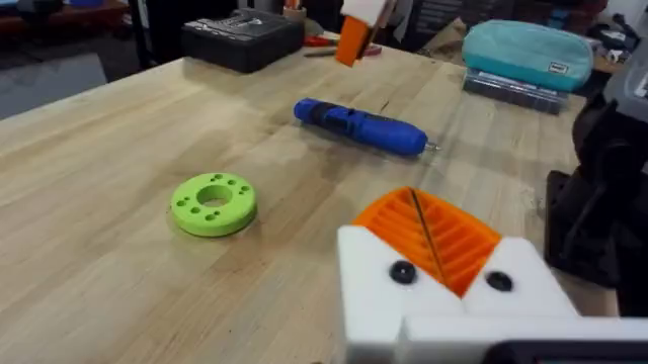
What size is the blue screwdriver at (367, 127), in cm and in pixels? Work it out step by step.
Physical size ≈ 22.7 cm
Opposite edges: (296, 105), (437, 149)
Size in the image = sqrt((437 - 296)^2 + (149 - 105)^2) = 148 px
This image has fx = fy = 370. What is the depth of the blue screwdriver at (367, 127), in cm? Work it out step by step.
Distance = focal length * physical size / size in the image = 370 * 22.7 / 148 = 56.8 cm
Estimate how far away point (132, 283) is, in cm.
32.5
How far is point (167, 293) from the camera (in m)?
0.321
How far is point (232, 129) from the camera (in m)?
0.549
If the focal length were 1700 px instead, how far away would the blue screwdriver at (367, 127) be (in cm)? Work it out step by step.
Distance = focal length * physical size / size in the image = 1700 * 22.7 / 148 = 260.7 cm
